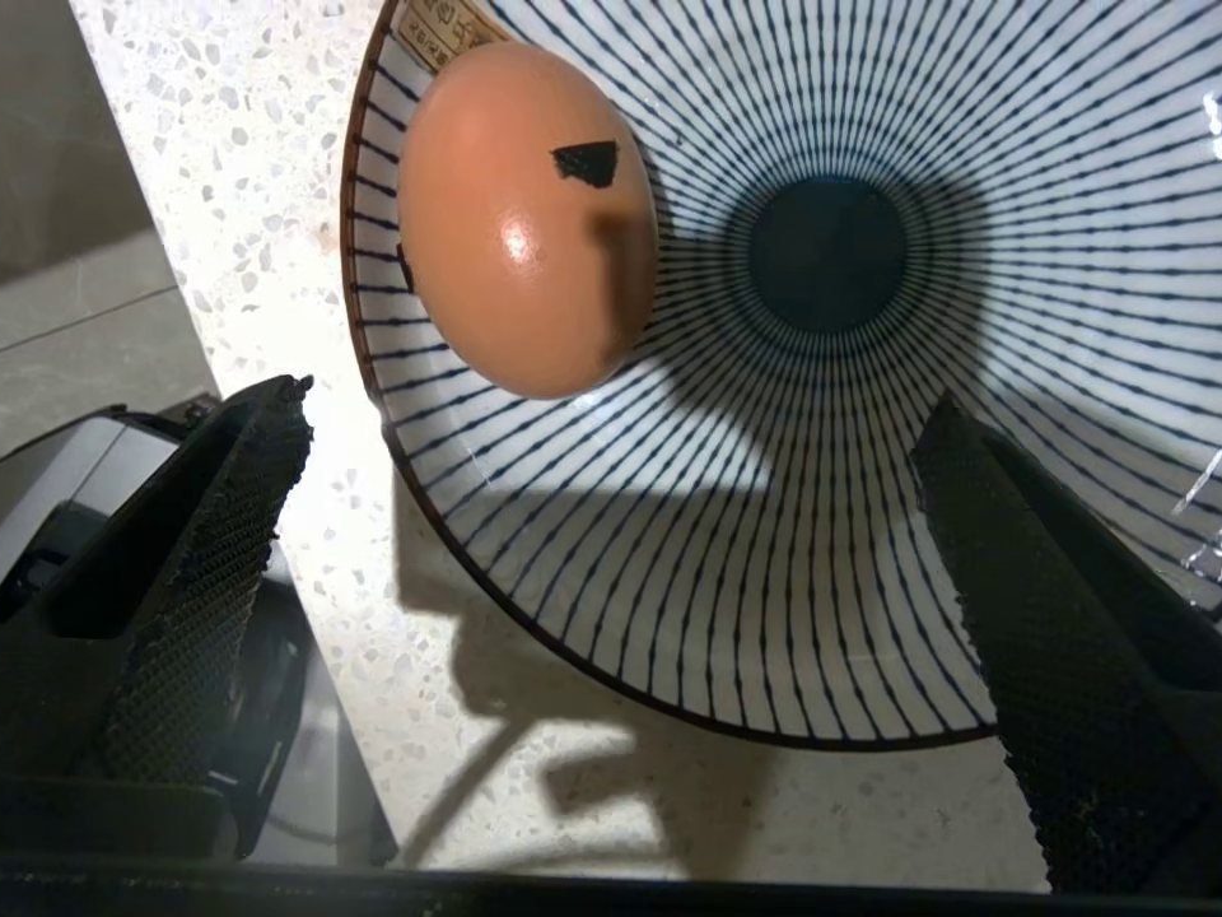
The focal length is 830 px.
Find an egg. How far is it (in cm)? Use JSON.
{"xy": [522, 182], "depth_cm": 12.2}
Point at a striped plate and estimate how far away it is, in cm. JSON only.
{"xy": [1094, 144], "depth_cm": 15.2}
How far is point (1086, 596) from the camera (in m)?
0.084
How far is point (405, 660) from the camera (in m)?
0.182
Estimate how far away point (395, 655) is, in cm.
18.2
